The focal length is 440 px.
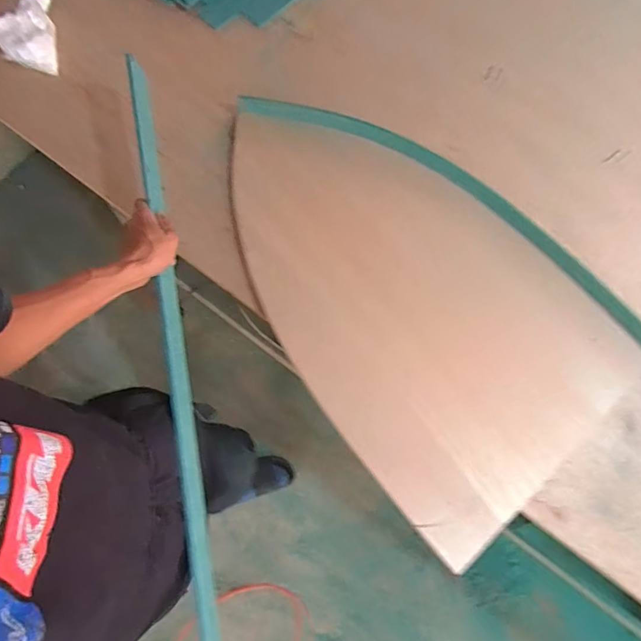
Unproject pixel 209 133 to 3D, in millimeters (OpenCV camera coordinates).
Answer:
(-200, -337, 795)

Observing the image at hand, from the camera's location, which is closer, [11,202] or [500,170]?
[500,170]

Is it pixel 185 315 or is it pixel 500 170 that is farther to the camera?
pixel 185 315

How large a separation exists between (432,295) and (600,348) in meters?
0.268

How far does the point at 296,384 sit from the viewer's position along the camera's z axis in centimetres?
144.6

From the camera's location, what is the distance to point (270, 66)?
93.6 cm

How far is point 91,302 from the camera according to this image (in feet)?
1.689

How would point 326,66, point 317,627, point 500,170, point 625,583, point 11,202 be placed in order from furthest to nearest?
point 11,202, point 317,627, point 326,66, point 500,170, point 625,583

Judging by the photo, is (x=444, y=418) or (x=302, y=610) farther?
(x=302, y=610)

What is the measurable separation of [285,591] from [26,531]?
124.8cm

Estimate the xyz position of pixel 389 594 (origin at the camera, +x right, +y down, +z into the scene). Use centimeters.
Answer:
(20.8, 82.8, 133.4)

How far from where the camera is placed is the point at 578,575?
1.296 meters

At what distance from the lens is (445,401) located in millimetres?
700

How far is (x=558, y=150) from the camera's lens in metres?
0.839

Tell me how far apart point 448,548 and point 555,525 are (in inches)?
6.84

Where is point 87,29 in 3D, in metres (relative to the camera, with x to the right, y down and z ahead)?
(-0.449, -0.560, 0.845)

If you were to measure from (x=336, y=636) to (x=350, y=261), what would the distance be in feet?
3.811

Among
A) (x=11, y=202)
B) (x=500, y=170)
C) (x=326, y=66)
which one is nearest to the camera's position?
(x=500, y=170)

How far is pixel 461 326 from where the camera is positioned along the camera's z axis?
2.395 feet

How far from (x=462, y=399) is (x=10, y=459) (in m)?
0.603

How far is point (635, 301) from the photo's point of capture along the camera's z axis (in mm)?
770

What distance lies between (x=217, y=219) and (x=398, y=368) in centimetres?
39.2

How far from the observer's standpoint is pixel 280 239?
2.393 ft
